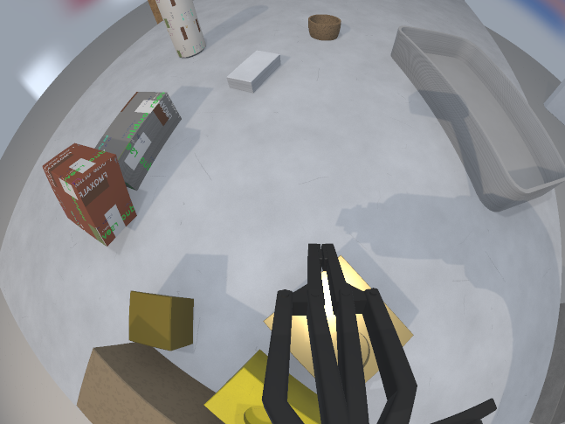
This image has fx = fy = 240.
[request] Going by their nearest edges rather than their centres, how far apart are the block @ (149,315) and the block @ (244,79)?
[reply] ~24.0cm
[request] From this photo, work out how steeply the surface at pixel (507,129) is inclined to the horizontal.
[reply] ~0°
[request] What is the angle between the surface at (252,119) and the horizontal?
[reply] ~0°
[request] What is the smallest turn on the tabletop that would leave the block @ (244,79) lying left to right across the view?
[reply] ~62°
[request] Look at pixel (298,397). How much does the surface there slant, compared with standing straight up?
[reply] ~0°
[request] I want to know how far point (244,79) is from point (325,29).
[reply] ~17.2cm
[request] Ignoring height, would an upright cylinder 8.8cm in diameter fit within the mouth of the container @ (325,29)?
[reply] no
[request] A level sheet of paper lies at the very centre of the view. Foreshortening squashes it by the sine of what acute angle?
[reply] ~68°
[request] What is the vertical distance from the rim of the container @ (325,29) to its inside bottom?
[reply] ~2.9cm
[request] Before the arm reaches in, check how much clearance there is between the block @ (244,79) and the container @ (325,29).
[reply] ~9.8cm
